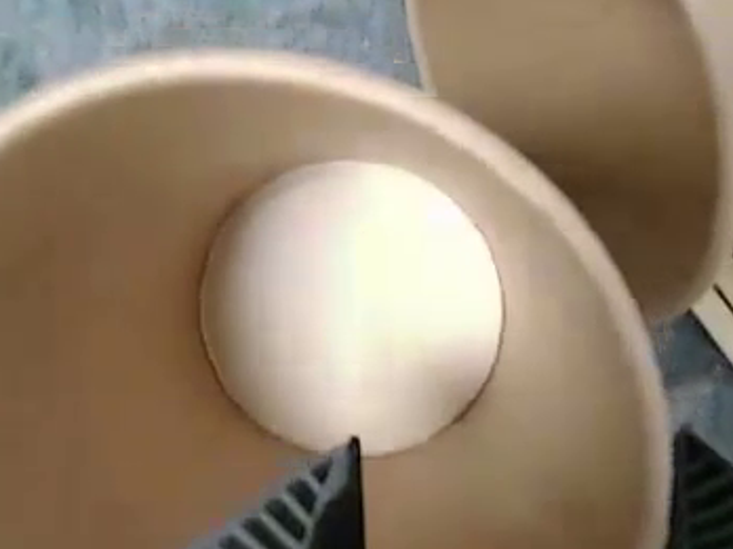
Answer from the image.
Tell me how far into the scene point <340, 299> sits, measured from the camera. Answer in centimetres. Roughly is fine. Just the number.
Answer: 18
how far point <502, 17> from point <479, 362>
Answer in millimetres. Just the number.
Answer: 63
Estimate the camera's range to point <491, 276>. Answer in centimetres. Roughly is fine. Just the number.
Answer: 18
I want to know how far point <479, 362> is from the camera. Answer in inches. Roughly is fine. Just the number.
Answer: 7
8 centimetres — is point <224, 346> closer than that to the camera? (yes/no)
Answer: No.
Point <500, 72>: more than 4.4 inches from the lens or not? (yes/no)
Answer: Yes.
